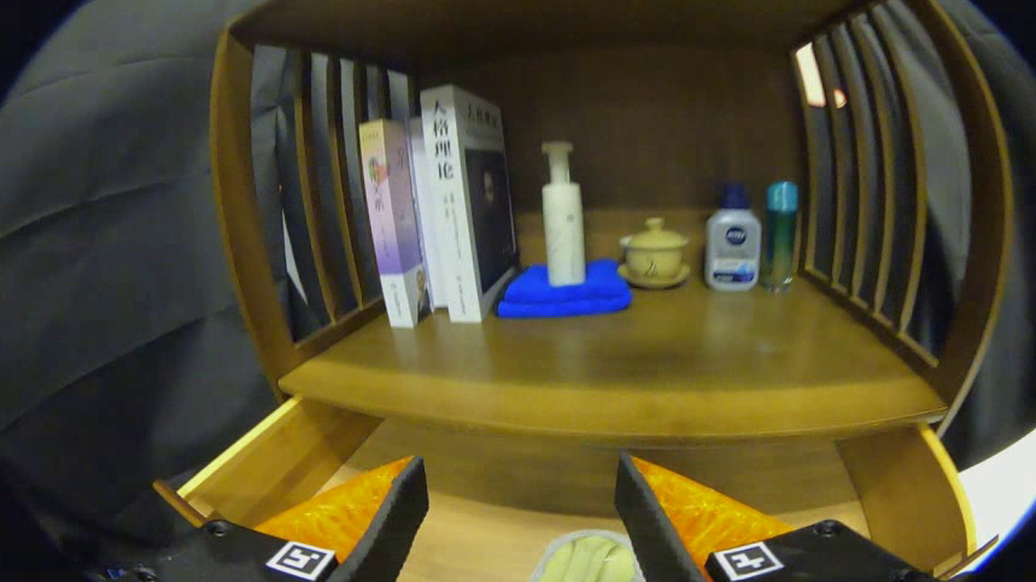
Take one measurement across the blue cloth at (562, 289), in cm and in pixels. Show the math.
True size: about 12.6 cm
Endpoints: (503, 295), (626, 284)
Size in the image = sqrt((626 - 503)^2 + (295 - 284)^2) = 123 px
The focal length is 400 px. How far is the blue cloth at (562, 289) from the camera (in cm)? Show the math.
Depth = focal length * true size / size in the image = 400 * 12.6 / 123 = 41.0 cm
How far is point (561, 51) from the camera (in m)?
0.425
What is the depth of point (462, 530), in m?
0.254
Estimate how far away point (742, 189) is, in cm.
37.7
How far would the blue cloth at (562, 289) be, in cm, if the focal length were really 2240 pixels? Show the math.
Depth = focal length * true size / size in the image = 2240 * 12.6 / 123 = 229.5 cm
